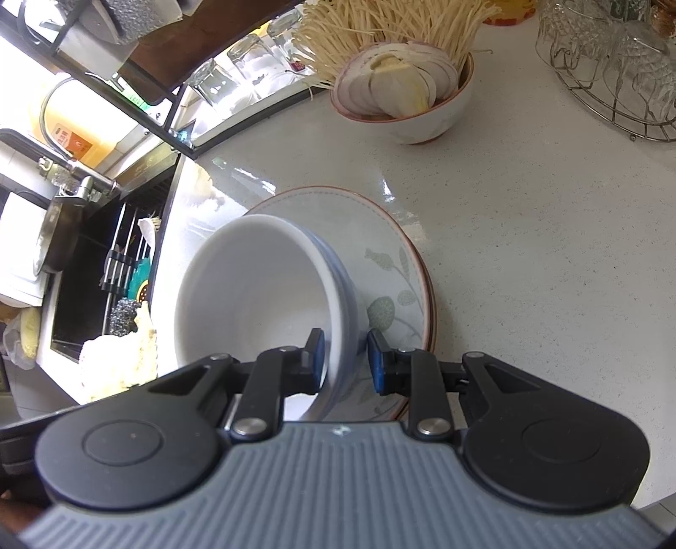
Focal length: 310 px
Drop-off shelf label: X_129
(1) Let me know the depth of the sink @ (85, 270). I need it in centimetres.
Solution: 75
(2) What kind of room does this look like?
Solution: A kitchen
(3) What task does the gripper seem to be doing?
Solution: It seems to be picking up or placing a white bowl on a stack of plates.
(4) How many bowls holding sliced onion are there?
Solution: One
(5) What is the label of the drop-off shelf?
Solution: X_129
